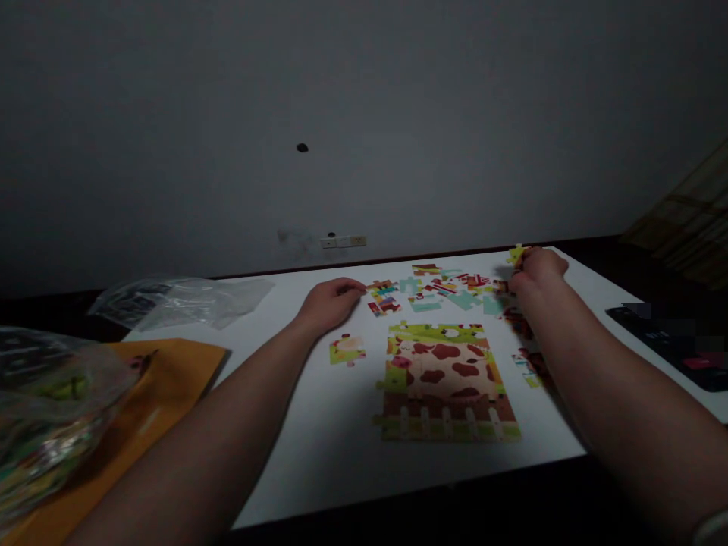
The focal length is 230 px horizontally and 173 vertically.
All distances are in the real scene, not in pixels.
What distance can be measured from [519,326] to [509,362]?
85mm

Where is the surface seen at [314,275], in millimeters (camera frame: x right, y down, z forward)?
(-114, 6, 574)

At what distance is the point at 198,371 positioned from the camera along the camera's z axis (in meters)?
0.338

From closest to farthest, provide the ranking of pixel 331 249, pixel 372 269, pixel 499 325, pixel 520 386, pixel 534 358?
1. pixel 520 386
2. pixel 534 358
3. pixel 499 325
4. pixel 372 269
5. pixel 331 249

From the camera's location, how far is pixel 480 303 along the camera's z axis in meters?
0.406

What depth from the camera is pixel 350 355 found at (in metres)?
0.354

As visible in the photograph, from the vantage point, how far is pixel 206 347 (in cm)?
37.8

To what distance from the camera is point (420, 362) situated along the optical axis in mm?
326

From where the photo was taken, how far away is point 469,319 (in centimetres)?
37.8

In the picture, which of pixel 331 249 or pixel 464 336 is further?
pixel 331 249

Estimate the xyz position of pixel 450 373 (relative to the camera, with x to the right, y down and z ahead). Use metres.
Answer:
(0.117, 0.179, 0.306)

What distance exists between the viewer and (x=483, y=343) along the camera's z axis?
1.099ft

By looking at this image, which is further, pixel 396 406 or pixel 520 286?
pixel 520 286

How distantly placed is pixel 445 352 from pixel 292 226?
1.227m

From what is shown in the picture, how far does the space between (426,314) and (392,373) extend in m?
0.136

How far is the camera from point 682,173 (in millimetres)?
1161

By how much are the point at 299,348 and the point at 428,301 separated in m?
0.235

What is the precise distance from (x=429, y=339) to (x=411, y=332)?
0.031 meters

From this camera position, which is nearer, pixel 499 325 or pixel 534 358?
pixel 534 358

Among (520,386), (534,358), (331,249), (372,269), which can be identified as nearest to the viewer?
(520,386)

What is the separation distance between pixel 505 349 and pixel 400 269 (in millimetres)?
282

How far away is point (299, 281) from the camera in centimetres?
56.3

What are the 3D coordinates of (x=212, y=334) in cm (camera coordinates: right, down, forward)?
(-24.5, 13.4, 42.7)
